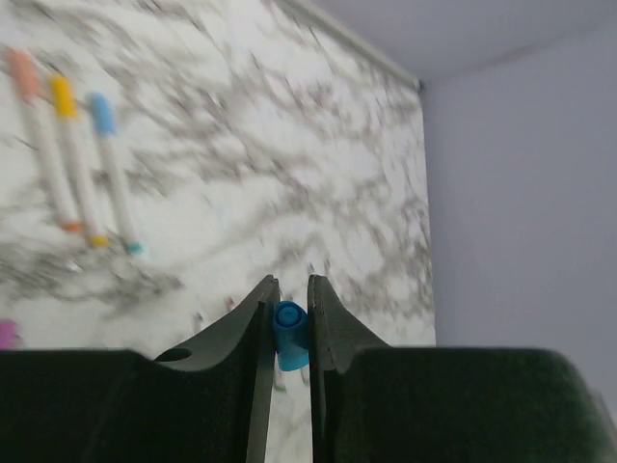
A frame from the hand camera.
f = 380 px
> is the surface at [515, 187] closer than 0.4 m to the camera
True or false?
false
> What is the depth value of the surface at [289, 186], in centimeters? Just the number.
45.4
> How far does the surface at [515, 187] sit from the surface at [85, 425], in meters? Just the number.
0.787
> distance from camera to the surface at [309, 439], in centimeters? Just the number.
45.6
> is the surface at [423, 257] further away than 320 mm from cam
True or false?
true
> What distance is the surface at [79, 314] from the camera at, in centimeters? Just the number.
27.3
